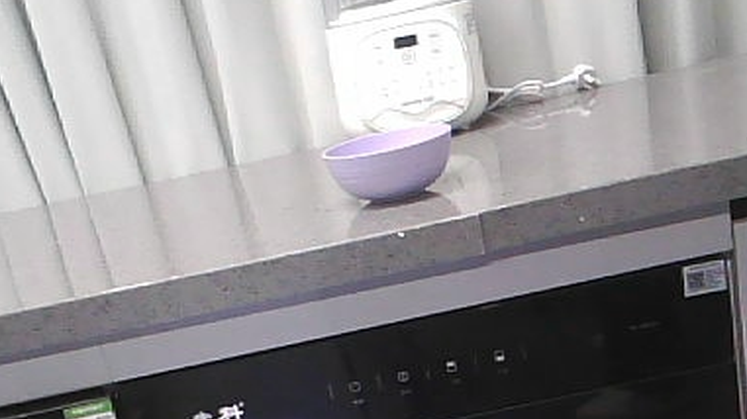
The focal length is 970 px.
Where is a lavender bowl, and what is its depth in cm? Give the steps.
Position in the image: (381, 165)
Edges: (333, 175), (448, 154)
Apparent size = √((448 − 333)² + (175 − 154)²) = 117 px
True size ≈ 11.7 cm
Depth = focal length × true size ÷ apparent size = 970 × 11.7 ÷ 117 = 97.0 cm
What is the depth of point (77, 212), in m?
1.361
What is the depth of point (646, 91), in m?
1.306
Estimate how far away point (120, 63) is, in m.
1.449
